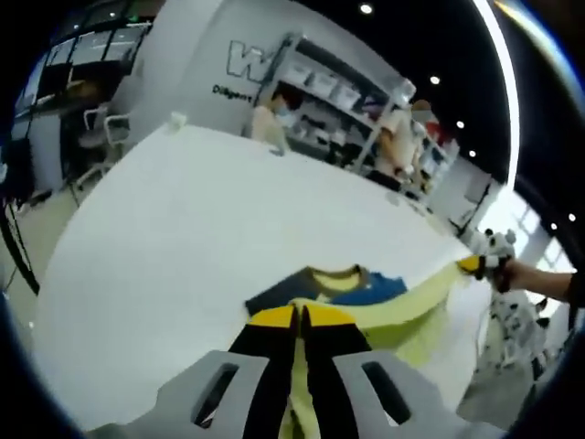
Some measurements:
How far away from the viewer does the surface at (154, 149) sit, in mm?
431 mm.

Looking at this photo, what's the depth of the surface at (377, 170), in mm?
1522 mm.

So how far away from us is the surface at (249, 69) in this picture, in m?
1.861 m.

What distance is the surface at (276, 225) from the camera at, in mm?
392 mm.

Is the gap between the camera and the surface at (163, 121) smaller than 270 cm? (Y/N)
Y.

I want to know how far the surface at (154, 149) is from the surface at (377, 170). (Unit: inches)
61.6 in.

